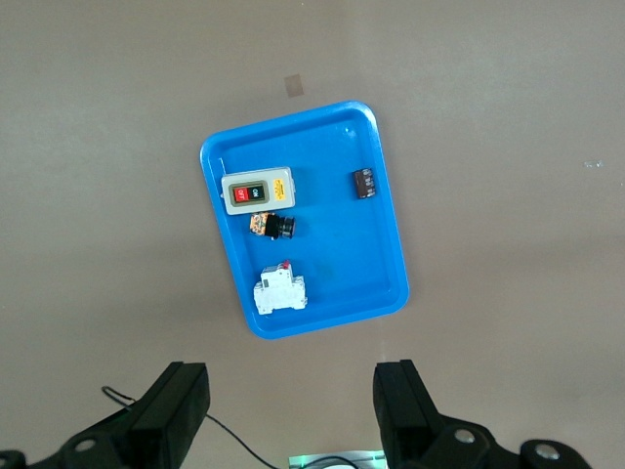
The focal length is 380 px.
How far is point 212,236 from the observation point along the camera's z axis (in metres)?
0.609

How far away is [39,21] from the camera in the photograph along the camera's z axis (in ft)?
1.784

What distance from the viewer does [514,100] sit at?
1.851 feet

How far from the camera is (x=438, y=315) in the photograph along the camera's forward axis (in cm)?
63.7

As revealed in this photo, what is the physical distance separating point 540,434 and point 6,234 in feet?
3.234

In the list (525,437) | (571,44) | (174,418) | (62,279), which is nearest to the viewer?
(174,418)

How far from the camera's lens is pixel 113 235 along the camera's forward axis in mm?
609

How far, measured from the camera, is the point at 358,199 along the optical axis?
0.595m

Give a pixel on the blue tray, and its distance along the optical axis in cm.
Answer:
[388,234], 58.4 cm

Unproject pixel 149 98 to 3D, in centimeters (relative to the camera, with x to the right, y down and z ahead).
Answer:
(-24.9, -21.1, 56.5)

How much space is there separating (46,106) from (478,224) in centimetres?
69.2

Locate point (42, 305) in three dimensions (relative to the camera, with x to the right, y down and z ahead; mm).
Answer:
(-462, 113, 635)

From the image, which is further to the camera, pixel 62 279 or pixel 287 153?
pixel 62 279

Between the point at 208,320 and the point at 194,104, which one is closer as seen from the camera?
the point at 194,104

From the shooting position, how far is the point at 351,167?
585mm

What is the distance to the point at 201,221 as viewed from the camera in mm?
604

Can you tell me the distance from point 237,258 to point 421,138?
0.337m

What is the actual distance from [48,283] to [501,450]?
717 mm
